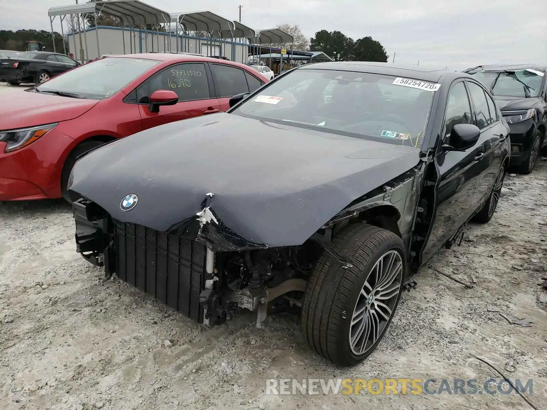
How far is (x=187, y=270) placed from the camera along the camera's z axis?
2.01 metres

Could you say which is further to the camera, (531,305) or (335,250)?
(531,305)

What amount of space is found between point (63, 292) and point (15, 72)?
16.8 m

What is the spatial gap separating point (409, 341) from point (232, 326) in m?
1.09

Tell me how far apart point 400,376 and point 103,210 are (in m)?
1.88

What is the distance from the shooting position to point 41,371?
1.97 m

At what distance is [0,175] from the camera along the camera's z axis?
341 cm

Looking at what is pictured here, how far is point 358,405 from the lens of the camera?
1914 mm

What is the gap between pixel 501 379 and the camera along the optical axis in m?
2.18

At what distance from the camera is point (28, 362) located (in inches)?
79.8

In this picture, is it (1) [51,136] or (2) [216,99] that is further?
(2) [216,99]

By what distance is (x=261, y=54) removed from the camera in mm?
42562

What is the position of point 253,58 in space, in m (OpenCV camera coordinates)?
(-1.36, -10.17, 27.34)

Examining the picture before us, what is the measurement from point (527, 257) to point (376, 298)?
250 centimetres

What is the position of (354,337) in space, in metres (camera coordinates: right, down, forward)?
(0.42, 0.69, 2.05)

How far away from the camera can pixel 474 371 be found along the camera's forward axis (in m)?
2.22

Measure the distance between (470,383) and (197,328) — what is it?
1.55m

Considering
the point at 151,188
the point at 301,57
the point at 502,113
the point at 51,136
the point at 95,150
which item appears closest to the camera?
the point at 151,188

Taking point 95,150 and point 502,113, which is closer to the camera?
point 95,150

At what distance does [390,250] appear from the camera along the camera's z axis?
6.98 feet

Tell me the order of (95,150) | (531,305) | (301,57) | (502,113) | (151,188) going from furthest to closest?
(301,57)
(502,113)
(531,305)
(95,150)
(151,188)

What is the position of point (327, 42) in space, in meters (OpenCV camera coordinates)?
(9.07, -27.51, 66.94)

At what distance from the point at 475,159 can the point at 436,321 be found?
4.46ft
